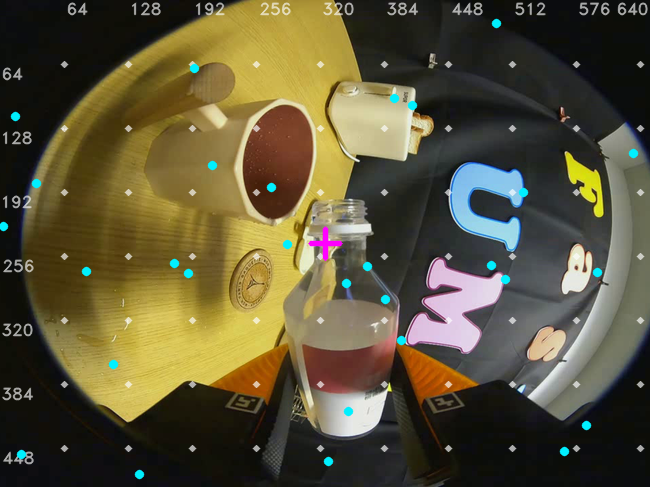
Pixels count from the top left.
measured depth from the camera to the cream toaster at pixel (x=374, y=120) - 0.356 metres
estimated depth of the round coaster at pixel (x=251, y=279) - 0.263 metres
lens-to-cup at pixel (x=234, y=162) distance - 0.079 metres
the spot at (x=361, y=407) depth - 0.093 metres
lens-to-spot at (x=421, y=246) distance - 0.674 metres
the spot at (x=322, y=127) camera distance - 0.398 metres
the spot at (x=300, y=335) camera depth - 0.094 metres
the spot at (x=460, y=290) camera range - 0.628 metres
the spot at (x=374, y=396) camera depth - 0.096 metres
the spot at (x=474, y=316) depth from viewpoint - 0.606 metres
